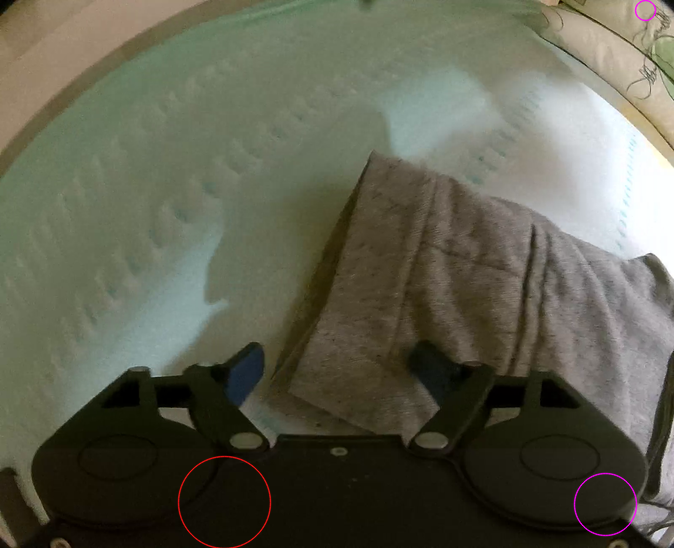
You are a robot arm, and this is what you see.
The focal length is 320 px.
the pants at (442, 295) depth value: 15.4 cm
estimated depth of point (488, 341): 14.7 cm
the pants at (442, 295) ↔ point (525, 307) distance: 5.1 cm
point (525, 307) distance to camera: 15.3 cm
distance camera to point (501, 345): 14.6 cm
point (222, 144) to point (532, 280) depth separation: 6.1 cm
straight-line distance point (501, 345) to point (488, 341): 0.8 cm
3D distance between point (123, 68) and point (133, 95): 11.6 cm
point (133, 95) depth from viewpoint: 25.1 cm
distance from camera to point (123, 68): 28.1 cm
